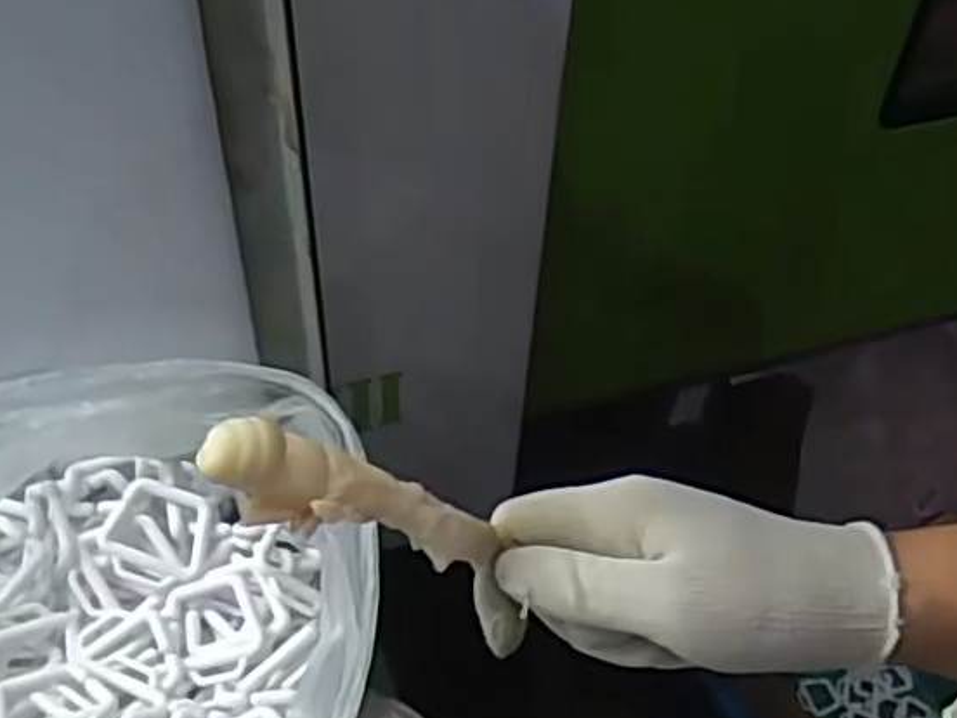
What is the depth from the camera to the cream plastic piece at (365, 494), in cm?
33.5
